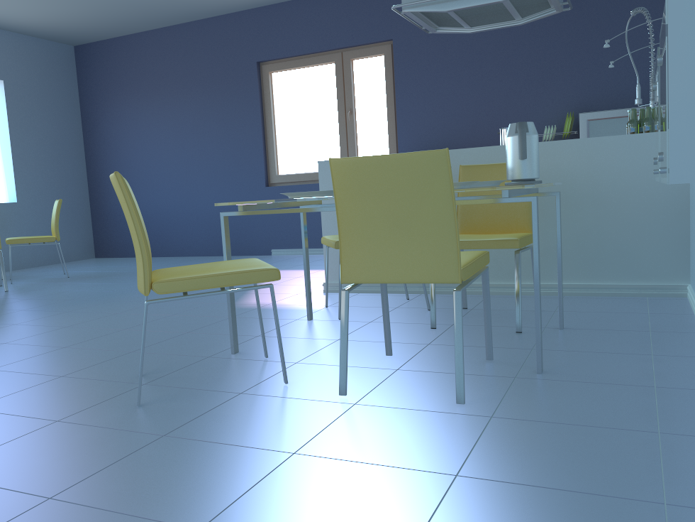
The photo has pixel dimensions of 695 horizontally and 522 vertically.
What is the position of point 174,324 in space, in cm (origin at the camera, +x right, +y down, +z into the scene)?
(-86, 32, 312)

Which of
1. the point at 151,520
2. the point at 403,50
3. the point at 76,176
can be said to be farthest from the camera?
the point at 76,176

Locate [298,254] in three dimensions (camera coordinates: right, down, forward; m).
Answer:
(-0.50, -0.07, 6.43)

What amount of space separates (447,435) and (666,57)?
1074 mm

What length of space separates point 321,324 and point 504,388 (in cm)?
121

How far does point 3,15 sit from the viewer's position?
19.9 ft

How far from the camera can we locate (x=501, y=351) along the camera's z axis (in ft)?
7.41

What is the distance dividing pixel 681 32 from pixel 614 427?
97cm

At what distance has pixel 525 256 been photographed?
3.34 metres

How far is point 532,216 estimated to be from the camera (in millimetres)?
1924

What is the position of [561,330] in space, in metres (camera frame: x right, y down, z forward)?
(0.86, 0.28, 2.52)

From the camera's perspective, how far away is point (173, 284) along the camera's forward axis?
6.19 ft

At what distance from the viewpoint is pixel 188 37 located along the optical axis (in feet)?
21.9

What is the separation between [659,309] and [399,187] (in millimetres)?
1712

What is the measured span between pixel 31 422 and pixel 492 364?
1428 mm

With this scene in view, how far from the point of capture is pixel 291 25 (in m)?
6.16

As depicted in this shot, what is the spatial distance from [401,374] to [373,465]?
68 cm

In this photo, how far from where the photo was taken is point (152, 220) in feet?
23.6

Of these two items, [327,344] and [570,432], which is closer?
[570,432]

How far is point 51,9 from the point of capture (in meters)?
5.97

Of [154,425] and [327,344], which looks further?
[327,344]

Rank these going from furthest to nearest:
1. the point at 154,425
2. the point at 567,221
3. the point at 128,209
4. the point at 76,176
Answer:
the point at 76,176 > the point at 567,221 > the point at 128,209 > the point at 154,425

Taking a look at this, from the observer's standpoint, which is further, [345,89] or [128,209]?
[345,89]
